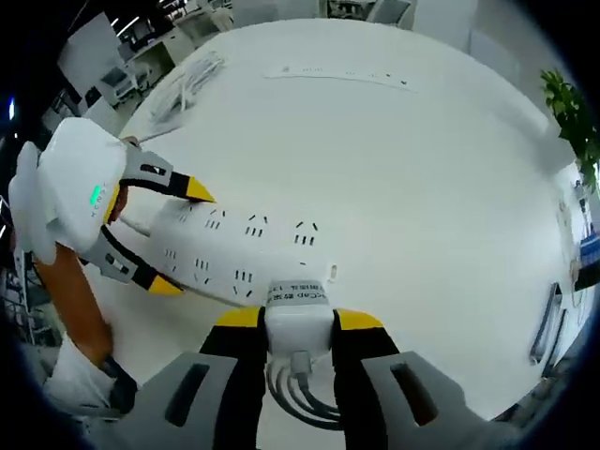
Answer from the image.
Please tell me whether the spot at (229,70) or the spot at (201,205) is farther from the camera.
1: the spot at (201,205)
2: the spot at (229,70)
2
depth of the spot at (378,240)
1: 18.5 cm
2: 37.3 cm
3: 9.1 cm
4: 75.3 cm
1
How far would I have to move to get from the spot at (383,140) to the spot at (362,168) in a straight line?
1: 5.9 cm
2: 1.5 cm
3: 0.8 cm
4: 3.0 cm
1
